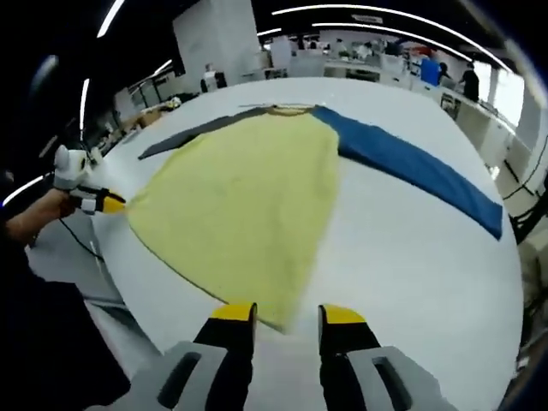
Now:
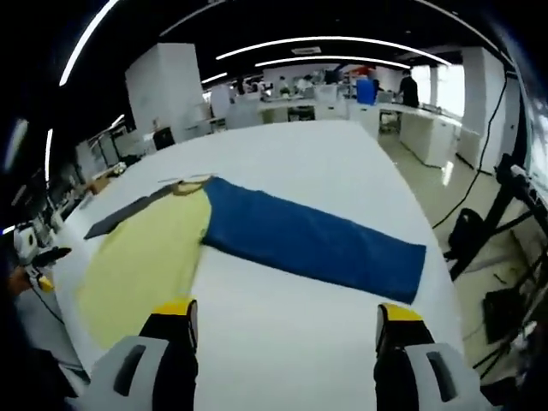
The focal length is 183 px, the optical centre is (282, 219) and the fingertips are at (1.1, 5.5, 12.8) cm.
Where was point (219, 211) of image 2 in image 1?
[343, 132]
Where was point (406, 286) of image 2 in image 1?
[496, 227]
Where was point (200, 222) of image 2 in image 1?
[325, 138]
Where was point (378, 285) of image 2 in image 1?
[482, 219]
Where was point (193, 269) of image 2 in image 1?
[335, 177]
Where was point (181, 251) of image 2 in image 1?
[309, 160]
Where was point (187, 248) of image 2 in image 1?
[318, 158]
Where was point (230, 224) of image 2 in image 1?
[363, 145]
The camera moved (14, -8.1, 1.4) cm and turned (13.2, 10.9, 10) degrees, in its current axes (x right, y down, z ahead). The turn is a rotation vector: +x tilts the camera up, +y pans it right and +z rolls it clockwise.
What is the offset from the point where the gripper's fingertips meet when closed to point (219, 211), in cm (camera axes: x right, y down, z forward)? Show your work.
Match in image 1: (343, 132)
Lens distortion: too large to triangulate
Depth ≈ 31.5 cm
Right of the camera ≈ -11.4 cm
Down from the camera ≈ -1.6 cm
Offset = (right, down, depth) - fingertips = (-11.4, -1.6, 31.5) - (1.1, 5.5, 12.8) = (-12.5, -7.1, 18.7) cm
Would closing now pinch that exact spot? no
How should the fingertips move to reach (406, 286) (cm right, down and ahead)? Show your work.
Match in image 1: (496, 227)
Lens distortion: too large to triangulate
Depth ≈ 16.1 cm
Right of the camera ≈ 13.8 cm
Down from the camera ≈ 7.5 cm
Offset = (right, down, depth) - fingertips = (13.8, 7.5, 16.1) - (1.1, 5.5, 12.8) = (12.7, 2.0, 3.3) cm
Would closing now pinch that exact spot? no
